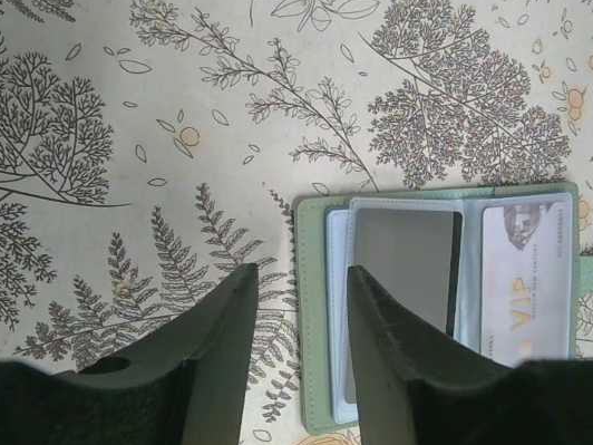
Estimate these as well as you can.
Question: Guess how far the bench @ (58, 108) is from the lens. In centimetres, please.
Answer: 17.1 centimetres.

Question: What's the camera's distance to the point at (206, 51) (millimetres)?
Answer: 185 millimetres.

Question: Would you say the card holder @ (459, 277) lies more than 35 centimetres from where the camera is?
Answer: No.

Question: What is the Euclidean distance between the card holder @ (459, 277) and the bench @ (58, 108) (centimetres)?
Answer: 18.1 centimetres.

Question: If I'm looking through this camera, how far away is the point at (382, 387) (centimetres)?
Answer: 8.3 centimetres.

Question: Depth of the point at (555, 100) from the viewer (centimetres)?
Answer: 24.3 centimetres.

